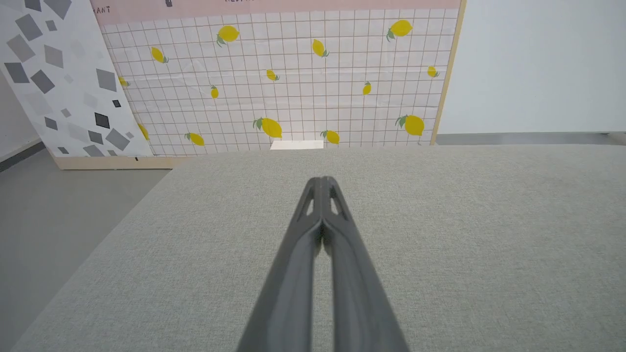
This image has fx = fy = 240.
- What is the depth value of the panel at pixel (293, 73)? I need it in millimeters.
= 866
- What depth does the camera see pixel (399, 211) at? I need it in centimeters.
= 31.4
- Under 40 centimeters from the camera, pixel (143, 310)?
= yes
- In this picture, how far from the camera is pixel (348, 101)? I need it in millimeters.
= 916
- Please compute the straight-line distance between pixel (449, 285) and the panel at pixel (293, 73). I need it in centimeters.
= 81.1
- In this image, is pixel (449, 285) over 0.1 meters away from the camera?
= yes
